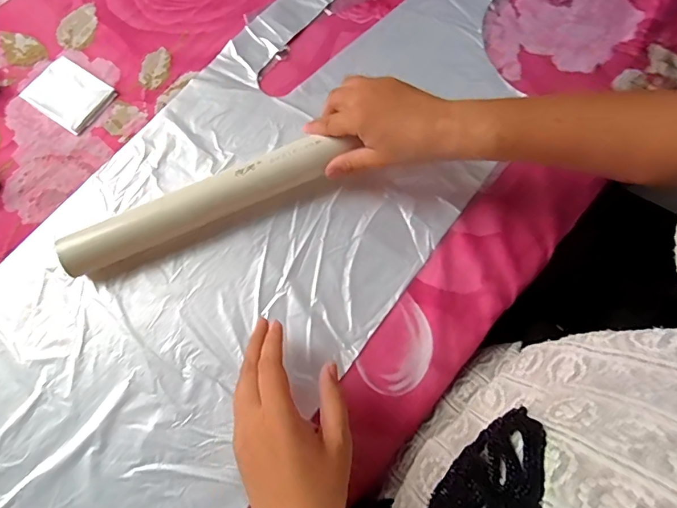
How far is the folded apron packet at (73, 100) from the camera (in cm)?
45.4
